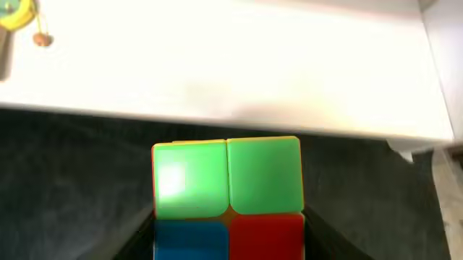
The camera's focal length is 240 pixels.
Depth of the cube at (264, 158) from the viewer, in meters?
I'd estimate 0.081m.
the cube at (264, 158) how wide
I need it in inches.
1.0in, roughly.
